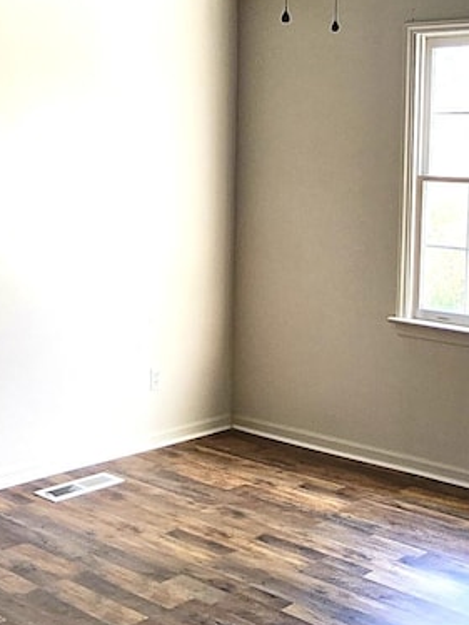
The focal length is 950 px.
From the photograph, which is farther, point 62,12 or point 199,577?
point 62,12

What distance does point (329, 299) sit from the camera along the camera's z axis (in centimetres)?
538

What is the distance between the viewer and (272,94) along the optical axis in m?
5.50

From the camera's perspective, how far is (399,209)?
500cm

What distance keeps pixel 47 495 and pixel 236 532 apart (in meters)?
0.99

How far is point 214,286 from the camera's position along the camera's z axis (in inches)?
227

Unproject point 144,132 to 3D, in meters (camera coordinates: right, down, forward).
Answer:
(-0.49, -0.99, 5.19)

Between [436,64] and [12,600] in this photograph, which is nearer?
[12,600]

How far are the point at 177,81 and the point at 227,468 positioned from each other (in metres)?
2.16

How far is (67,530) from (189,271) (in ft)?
6.05

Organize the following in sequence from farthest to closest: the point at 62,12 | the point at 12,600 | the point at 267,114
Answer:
the point at 267,114
the point at 62,12
the point at 12,600

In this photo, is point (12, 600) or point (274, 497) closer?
point (12, 600)

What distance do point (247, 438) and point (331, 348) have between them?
0.78 m

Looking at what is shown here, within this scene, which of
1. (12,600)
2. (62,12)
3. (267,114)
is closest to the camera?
(12,600)

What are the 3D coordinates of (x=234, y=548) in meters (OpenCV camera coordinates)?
(0.00, 0.98, 4.07)

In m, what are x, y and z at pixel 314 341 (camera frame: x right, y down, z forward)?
(0.46, 0.16, 5.48)

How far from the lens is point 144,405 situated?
5.42 meters

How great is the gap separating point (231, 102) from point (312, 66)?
0.62 m

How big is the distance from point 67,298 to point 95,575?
1.60 m

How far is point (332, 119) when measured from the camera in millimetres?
5227

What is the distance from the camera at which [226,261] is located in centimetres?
583

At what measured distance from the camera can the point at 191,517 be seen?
4421mm

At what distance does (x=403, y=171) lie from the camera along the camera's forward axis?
496cm
